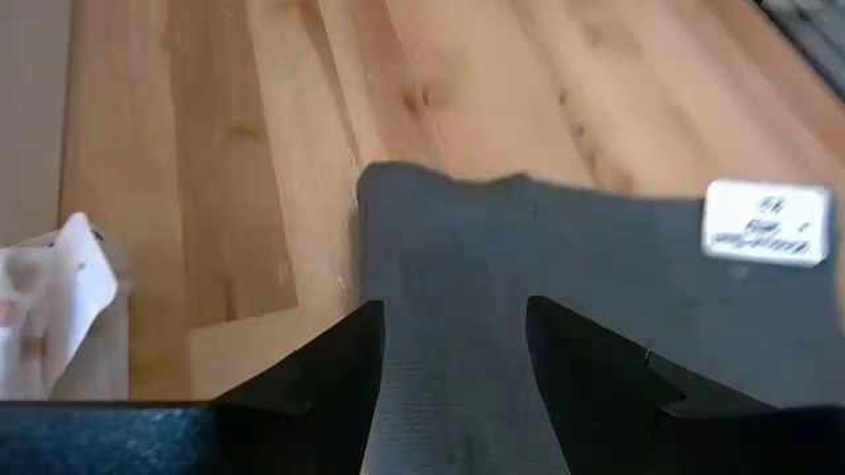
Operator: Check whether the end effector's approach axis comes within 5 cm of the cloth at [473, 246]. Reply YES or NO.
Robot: YES
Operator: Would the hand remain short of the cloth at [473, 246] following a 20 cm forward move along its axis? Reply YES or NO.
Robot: NO
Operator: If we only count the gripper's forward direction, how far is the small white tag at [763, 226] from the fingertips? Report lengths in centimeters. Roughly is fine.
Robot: 12 cm
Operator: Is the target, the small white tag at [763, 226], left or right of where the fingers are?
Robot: Right
